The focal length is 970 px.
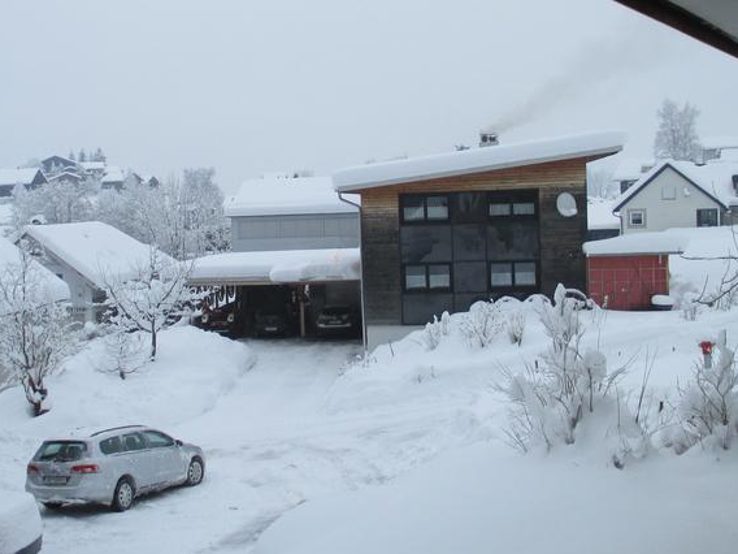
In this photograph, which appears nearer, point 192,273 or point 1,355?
point 1,355

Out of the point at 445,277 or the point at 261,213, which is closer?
the point at 445,277

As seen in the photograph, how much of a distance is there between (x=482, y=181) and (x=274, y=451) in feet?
45.3

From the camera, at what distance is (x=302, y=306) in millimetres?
36171

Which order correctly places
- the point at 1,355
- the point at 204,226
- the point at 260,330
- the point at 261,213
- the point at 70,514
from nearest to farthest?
the point at 70,514, the point at 1,355, the point at 260,330, the point at 261,213, the point at 204,226

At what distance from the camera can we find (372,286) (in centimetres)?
3083

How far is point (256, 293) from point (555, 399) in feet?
97.9

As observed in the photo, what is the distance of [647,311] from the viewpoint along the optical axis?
99.4 feet

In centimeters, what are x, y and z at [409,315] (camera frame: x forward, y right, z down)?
(3074, 127, 121)

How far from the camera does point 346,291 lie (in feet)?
127

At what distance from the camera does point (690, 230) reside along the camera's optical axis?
4581cm

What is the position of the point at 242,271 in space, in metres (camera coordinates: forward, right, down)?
(36.45, -4.80, -0.22)

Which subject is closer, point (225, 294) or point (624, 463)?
point (624, 463)

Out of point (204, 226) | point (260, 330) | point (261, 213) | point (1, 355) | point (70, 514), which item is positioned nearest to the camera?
point (70, 514)

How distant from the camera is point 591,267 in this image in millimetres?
32012

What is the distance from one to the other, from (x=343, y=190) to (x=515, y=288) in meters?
6.26

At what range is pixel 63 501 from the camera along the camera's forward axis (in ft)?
51.5

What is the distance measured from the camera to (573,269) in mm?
30482

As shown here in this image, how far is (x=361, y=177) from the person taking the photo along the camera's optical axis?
30.5 meters

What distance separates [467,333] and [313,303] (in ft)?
45.6

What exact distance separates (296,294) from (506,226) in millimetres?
10209

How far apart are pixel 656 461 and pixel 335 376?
19325 mm

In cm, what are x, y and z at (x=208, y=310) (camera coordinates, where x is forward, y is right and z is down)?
(3730, -623, 129)
